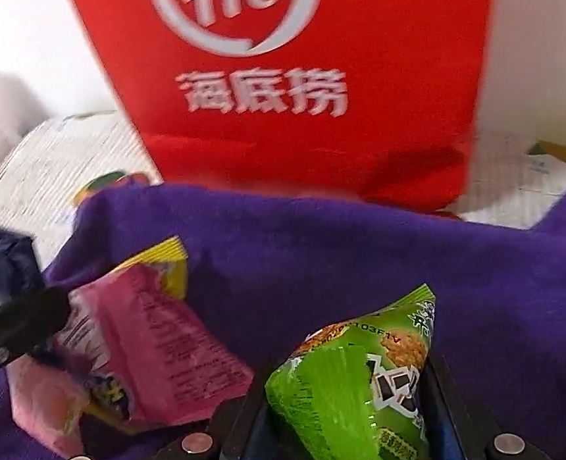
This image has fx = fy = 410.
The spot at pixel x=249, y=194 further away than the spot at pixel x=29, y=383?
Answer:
Yes
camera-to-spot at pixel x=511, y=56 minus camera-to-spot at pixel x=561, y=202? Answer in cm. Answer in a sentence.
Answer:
Relative to the spot at pixel x=561, y=202, the spot at pixel x=511, y=56 is further back by 4.3 centimetres.
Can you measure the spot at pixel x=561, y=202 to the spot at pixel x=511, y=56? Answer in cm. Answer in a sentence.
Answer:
The straight-line distance between the spot at pixel x=561, y=202 and the spot at pixel x=511, y=56 is 11.9 centimetres.
